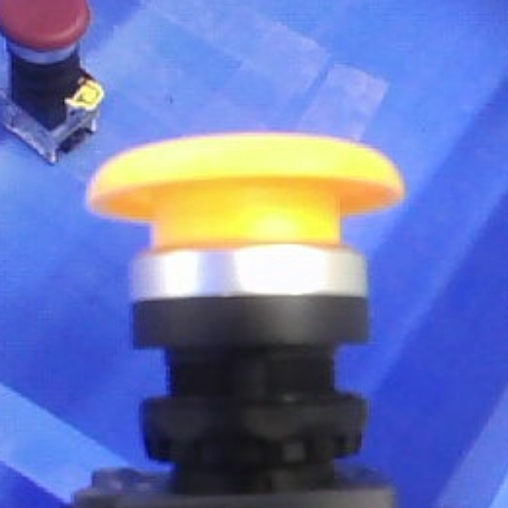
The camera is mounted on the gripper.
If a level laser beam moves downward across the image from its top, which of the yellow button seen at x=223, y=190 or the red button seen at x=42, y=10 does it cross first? the red button
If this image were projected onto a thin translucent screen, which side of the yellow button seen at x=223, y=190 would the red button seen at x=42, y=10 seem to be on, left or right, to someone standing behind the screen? right
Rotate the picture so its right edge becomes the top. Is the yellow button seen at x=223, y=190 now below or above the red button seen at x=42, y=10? above
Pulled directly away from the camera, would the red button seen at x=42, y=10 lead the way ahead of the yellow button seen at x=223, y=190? yes
